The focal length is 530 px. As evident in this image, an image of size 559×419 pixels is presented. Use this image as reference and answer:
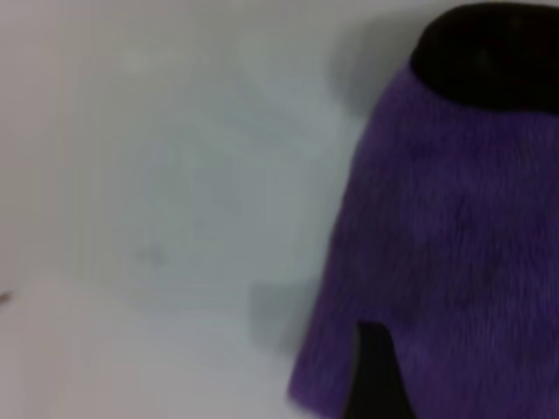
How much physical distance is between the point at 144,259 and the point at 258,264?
0.038 meters

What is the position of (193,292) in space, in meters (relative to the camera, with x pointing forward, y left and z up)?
(0.176, 0.027, -0.026)

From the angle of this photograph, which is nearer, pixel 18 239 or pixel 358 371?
pixel 358 371

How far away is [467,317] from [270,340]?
6.2 centimetres

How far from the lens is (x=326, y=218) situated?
0.169 metres

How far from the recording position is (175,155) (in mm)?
170

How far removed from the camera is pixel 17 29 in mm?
170

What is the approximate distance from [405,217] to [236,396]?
0.083m

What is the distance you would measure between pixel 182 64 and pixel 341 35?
4.9cm

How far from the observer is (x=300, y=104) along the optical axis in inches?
6.46

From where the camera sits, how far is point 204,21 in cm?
16.3

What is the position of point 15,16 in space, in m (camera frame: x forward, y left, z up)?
(0.169, 0.082, 0.063)

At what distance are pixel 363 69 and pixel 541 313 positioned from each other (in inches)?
3.46

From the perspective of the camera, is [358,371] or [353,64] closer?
[358,371]

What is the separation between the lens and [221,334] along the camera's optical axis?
0.177 m

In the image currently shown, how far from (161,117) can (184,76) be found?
0.015 metres

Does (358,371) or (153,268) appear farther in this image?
(153,268)

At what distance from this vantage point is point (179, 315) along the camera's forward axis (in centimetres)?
17.8

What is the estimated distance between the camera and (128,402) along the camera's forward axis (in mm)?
184

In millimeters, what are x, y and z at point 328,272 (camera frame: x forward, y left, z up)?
(166, -17, -18)

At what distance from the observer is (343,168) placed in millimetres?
166
